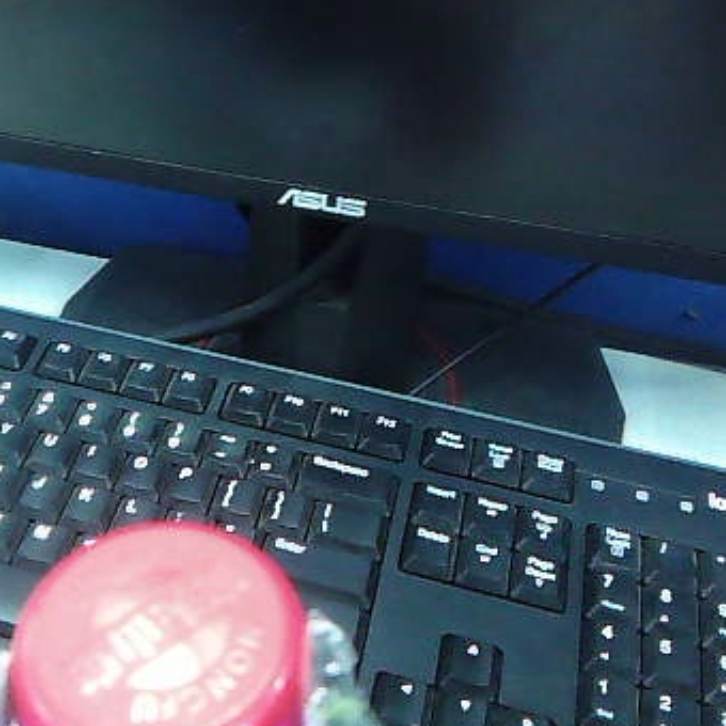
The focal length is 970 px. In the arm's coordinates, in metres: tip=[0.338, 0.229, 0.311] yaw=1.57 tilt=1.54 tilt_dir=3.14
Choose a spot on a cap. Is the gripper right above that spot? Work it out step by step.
Cap: pixel (163, 633)
Going straight down, the gripper lands at: (154, 657)
Offset right in the picture ≈ 0.001 m
Offset up in the picture ≈ 0.003 m
Picture right, in the arm's axes = (cos(yaw), sin(yaw)) = (cos(1.57), sin(1.57)) = (0.001, 1.000)
Picture up, in the arm's axes = (-sin(yaw), cos(yaw)) = (-1.000, 0.001)
Move = offset right * picture right + offset up * picture up = 0.001 * (0.001, 1.000) + 0.003 * (-1.000, 0.001) = (-0.003, 0.001) m
Goal = tip + move = (0.338, 0.229) + (-0.003, 0.001) = (0.335, 0.230) m
Distance to move = sqrt((-0.003)^2 + 0.001^2) = 0.003 m
Lined up (within 0.02 m)? 0.003 < 0.02, so yes
